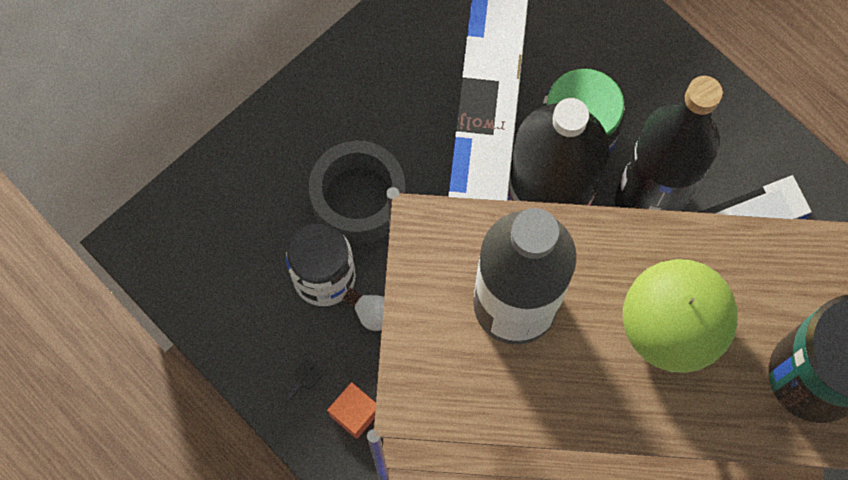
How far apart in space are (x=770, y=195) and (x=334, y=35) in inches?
20.59

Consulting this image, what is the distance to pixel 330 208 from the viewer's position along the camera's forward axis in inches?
54.77

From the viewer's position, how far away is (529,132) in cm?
119.6

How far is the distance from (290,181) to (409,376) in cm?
50.6

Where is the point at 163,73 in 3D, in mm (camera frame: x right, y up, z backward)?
(-295, 189, -1474)

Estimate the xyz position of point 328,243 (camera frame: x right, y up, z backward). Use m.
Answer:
(-0.097, -0.004, -1.325)

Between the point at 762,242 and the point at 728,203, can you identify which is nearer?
the point at 762,242

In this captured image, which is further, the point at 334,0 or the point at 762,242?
the point at 334,0

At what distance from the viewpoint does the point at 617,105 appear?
4.471 ft

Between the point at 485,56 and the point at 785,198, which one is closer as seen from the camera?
the point at 485,56

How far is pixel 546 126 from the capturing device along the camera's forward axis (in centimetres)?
117.0

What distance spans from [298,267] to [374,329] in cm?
11.8

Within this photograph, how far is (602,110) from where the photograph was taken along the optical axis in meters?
1.361

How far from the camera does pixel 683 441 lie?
980 millimetres

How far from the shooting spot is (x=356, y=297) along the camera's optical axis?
1386mm

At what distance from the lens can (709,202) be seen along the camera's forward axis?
144.4 centimetres

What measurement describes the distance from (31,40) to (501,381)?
0.572 m
